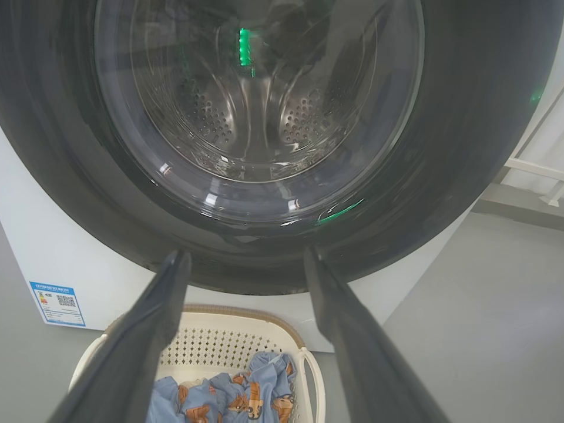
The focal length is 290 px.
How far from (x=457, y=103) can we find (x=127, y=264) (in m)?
0.41

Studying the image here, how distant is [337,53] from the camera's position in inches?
11.17

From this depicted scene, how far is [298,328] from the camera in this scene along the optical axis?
501 mm

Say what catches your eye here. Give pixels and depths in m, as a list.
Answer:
- steel drum (256, 117): 0.326 m

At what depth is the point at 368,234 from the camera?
33.1 cm

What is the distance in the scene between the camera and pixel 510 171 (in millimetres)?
1358

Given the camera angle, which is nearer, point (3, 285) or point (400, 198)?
point (400, 198)

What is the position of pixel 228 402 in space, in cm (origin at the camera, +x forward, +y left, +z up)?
(41.9, 7.7, -27.9)

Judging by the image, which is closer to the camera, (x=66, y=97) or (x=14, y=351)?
(x=66, y=97)

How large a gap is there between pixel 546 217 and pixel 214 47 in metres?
1.54

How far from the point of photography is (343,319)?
8.0cm

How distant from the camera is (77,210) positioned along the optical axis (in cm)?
28.6

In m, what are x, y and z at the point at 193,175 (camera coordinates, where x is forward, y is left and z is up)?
(0.341, 0.107, 0.043)

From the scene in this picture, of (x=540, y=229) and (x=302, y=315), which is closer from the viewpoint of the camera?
(x=302, y=315)

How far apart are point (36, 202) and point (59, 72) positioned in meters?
0.17

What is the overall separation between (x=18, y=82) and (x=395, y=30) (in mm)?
319

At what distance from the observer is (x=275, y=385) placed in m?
0.39

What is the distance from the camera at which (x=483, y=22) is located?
0.721 ft
